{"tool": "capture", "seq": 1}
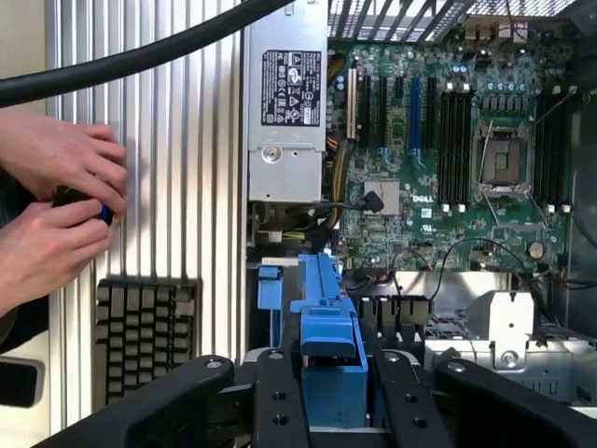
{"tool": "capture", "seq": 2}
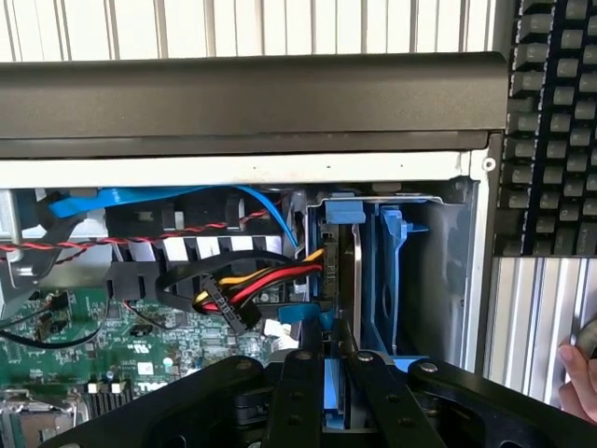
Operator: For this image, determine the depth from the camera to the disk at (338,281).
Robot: 16.8 cm
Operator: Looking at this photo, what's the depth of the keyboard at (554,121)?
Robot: 26.9 cm
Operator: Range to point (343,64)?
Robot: 13.8 cm
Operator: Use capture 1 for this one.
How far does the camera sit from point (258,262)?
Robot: 33.7 cm
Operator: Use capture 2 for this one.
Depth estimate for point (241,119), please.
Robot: 13.7 cm
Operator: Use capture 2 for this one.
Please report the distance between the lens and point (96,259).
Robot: 32.1 cm
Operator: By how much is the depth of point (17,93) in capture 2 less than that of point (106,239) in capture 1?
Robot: 27.6 cm
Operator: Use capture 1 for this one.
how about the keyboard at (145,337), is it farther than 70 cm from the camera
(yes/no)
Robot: no
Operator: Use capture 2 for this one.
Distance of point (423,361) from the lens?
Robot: 10.8 cm
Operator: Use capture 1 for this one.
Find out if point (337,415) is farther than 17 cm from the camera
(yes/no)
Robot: no
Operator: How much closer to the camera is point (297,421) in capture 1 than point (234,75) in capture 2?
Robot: 6.0 cm
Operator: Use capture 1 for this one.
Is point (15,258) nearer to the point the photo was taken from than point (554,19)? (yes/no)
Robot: yes
